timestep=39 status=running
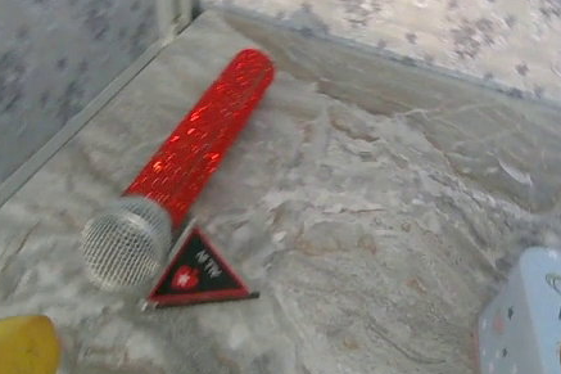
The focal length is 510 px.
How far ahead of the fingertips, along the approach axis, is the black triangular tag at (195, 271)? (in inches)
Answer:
6.9 inches
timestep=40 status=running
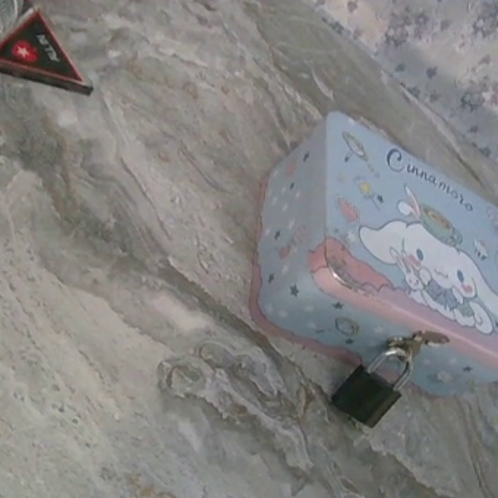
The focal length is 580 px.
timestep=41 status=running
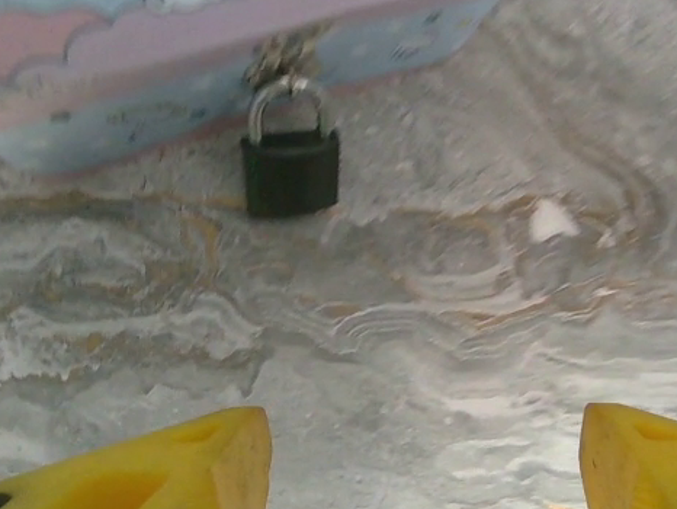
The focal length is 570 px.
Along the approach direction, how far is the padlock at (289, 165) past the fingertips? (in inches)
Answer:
4.1 inches
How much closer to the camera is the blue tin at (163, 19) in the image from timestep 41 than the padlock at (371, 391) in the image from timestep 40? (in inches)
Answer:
8.2 inches
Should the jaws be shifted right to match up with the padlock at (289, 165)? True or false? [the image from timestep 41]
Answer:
false
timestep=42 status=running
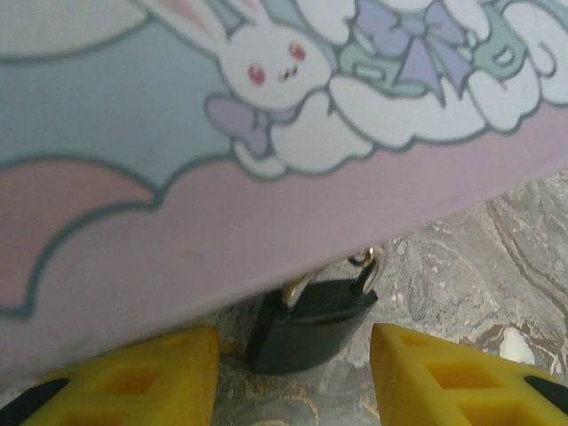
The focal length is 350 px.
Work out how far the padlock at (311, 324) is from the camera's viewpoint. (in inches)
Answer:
3.4 inches
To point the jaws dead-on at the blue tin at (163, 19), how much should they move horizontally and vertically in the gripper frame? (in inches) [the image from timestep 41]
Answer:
2.4 inches to the left, 2.3 inches up
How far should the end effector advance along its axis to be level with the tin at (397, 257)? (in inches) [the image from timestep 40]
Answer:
8.8 inches
